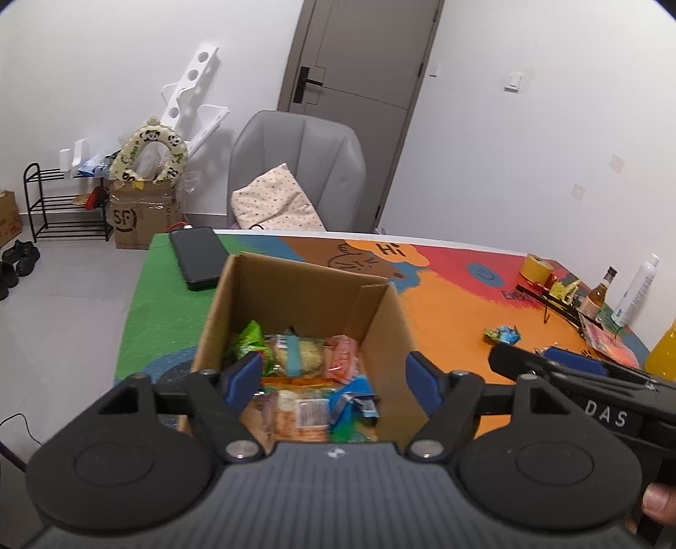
Of the two, the black phone @ x=199, y=258 and the brown bottle @ x=598, y=292, the farther is the brown bottle.
The photo places point x=322, y=124 at a depth of 1054 millimetres.
The range from the camera to the open cardboard box @ x=304, y=287 is 300 millimetres.
Relative to the camera, the grey chair @ x=296, y=169 sits at a depth of 1077 millimetres.
The segment joining the colourful table mat @ x=456, y=313 and the grey chair @ x=296, y=169 has a length of 824 millimetres.
From the viewpoint of this photo, the yellow tape roll @ x=537, y=266 is 649 millimetres away.
